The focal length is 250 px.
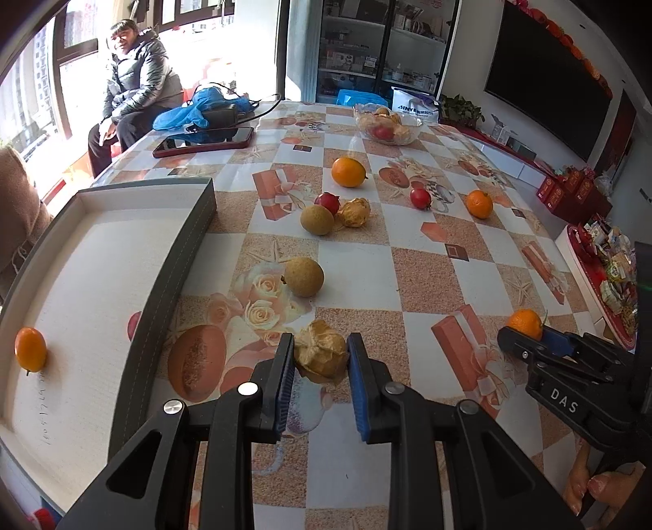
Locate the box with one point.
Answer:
(102, 285)

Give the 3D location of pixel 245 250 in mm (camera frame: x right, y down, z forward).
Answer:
(-61, -22, 196)

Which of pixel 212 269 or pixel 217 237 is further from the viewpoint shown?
pixel 217 237

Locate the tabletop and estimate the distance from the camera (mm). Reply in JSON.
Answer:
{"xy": [428, 261], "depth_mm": 211}

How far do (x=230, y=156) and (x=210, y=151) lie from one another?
0.044 metres

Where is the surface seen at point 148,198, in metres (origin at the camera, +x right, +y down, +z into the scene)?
(-0.180, -0.084, 0.209)

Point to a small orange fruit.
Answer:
(30, 349)

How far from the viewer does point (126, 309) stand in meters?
0.148

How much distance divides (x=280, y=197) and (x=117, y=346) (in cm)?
20.0

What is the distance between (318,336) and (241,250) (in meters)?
0.120

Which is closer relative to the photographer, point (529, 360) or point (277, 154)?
point (529, 360)

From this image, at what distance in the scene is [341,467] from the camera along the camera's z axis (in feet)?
0.360

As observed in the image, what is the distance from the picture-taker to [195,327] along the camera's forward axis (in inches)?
5.98

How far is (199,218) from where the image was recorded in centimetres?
18.2

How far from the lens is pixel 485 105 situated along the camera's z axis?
4.683 feet

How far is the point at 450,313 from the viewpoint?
179 mm

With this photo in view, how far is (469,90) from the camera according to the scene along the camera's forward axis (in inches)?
53.61

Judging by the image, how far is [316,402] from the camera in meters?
0.133

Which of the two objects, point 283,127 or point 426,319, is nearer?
point 426,319

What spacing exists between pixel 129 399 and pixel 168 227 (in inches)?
6.47

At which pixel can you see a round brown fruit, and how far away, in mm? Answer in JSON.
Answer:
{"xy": [303, 276], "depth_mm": 163}

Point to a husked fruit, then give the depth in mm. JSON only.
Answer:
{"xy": [321, 357], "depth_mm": 99}
